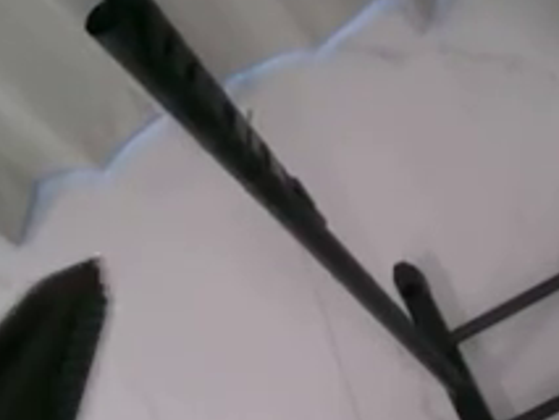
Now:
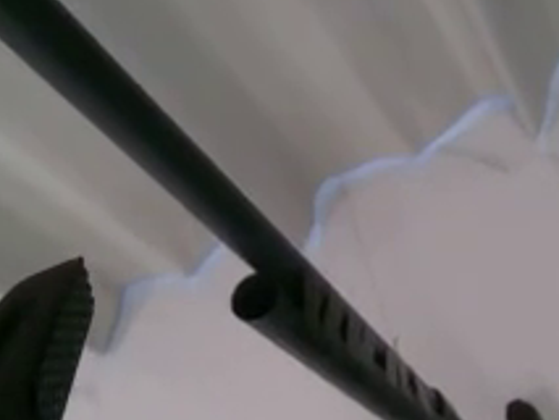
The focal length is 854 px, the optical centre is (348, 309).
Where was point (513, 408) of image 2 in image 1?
[398, 269]
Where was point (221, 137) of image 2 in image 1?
hidden
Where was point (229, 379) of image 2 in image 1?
[139, 263]
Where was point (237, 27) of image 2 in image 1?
out of view
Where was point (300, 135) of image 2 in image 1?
[202, 27]
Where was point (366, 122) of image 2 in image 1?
[265, 15]
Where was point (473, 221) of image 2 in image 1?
[367, 109]
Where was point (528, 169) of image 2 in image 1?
[418, 60]
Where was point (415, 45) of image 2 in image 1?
out of view
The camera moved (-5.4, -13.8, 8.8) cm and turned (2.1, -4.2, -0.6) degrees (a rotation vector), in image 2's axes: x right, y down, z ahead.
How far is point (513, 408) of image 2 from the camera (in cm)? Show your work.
In image 1: (398, 269)
Lens distortion: small
With the camera's turn undone = (398, 269) rotated by (-2.1, 4.2, 0.6) degrees = (461, 301)
Shift in y = 301 - 408 = -107 px
Pixels from centre = 301 - 309 = -8 px
Depth = (focal length * move down - pixels from centre * move ahead) / shift = (854 * (-13.8) - (-8) * 8.8) / (-107) = (-11785.2 - (-70.4)) / (-107) = -11714.8 / (-107) = 109.5 cm
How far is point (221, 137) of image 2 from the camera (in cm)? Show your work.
In image 1: hidden, so can't triangulate
Depth by eye ≈ 118.6 cm
